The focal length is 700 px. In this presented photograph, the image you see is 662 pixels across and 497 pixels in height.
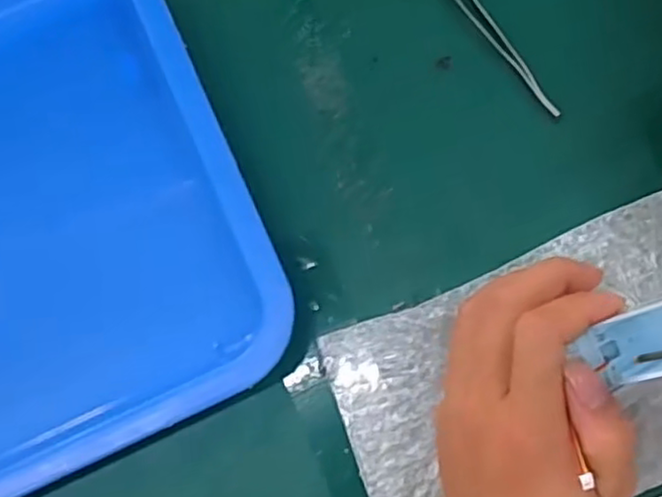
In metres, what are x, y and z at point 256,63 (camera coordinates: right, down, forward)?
(-0.038, -0.098, 0.377)

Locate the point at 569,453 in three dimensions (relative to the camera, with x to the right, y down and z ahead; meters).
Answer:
(0.087, 0.075, 0.246)

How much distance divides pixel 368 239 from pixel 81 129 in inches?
7.72

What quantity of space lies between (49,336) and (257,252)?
19.1 centimetres

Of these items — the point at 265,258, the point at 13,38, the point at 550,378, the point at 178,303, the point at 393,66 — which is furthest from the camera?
the point at 178,303

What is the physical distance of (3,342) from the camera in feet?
1.481

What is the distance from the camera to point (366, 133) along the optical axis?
0.363 meters

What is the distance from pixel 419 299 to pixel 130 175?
8.00 inches

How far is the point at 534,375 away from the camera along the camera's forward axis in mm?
250

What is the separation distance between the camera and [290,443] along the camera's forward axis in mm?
347

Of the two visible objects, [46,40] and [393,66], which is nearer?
[393,66]

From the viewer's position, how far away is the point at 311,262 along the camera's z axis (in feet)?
1.165

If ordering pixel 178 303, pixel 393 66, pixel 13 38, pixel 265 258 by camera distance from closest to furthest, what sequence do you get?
pixel 265 258, pixel 393 66, pixel 13 38, pixel 178 303

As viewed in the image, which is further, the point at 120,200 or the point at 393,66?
the point at 120,200

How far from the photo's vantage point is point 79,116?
17.09 inches

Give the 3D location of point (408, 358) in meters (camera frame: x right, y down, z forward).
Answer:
(0.039, 0.054, 0.342)

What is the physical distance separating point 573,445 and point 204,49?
26.9 cm

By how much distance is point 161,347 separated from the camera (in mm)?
452

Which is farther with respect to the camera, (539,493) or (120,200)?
(120,200)

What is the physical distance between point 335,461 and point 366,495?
2.2 centimetres

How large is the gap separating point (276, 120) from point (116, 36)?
111mm

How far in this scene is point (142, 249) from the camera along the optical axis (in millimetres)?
451

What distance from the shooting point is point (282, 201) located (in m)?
0.362
